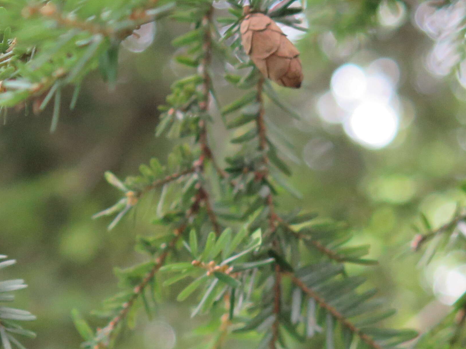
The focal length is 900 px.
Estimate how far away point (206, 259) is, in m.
0.200
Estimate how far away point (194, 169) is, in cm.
23.6
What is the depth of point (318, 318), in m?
0.234
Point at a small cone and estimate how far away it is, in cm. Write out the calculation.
Location: (271, 50)
Opposite edges: (245, 15), (298, 87)
Apparent size = sqrt((298 - 245)**2 + (87 - 15)**2) = 89 px
Actual size ~ 1.8 cm
Distance from the camera = focal length * actual size / apparent size = 900 * 1.8 / 89 = 18.2 cm
